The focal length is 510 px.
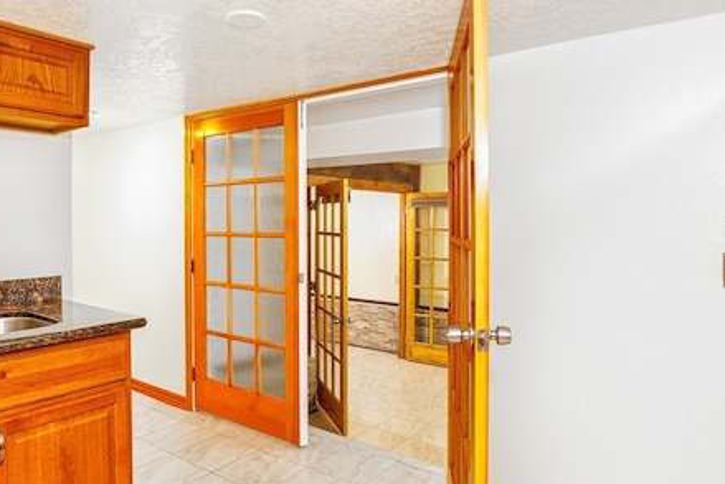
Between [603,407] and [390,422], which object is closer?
[603,407]

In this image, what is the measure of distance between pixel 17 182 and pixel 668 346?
2804 mm

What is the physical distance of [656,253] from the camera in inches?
80.1

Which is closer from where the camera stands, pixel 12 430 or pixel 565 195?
pixel 12 430

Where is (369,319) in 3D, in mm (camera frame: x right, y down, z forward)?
(61, 923, 6114)

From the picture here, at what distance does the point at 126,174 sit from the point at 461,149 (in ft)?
9.76

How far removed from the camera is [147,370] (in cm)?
383

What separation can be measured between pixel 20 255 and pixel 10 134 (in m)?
0.55

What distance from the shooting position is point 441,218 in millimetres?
5600

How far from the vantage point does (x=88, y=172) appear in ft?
13.6

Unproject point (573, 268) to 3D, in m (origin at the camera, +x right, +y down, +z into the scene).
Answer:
(0.86, 0.11, 2.19)

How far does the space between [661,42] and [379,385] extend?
11.4ft

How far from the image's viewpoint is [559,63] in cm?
221

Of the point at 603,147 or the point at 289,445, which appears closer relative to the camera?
the point at 603,147

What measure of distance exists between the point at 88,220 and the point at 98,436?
288 centimetres

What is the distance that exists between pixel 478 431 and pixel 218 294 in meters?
2.37

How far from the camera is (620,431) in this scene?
210cm

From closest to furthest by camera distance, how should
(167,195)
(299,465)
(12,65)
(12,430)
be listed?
(12,430) → (12,65) → (299,465) → (167,195)

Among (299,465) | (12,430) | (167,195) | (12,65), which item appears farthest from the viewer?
(167,195)

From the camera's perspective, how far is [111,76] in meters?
2.56

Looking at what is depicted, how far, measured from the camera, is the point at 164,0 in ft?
5.62

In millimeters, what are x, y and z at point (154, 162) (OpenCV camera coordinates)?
(-1540, -583, 3692)

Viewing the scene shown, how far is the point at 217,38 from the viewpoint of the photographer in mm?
2067
